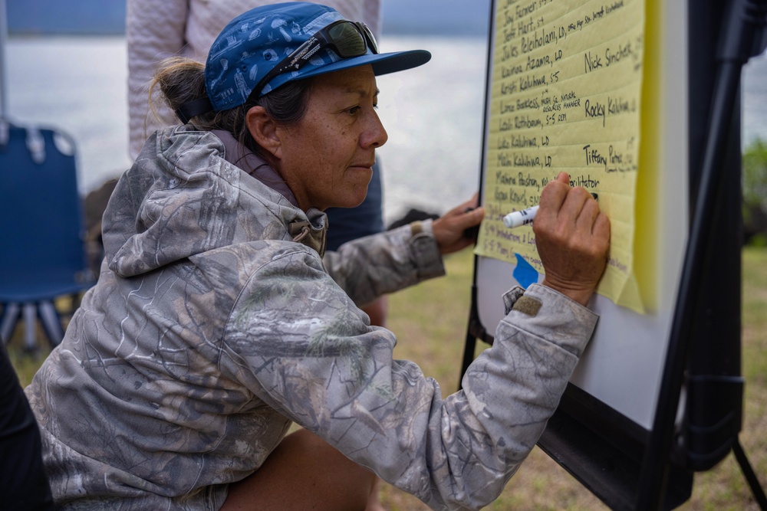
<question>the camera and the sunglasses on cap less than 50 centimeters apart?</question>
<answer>no</answer>
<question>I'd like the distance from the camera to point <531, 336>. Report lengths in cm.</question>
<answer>About 107.3 centimeters.</answer>
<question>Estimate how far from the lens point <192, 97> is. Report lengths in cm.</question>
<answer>Estimated at 130.8 centimeters.</answer>
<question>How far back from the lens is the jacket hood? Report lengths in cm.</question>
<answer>Close to 112.1 centimeters.</answer>
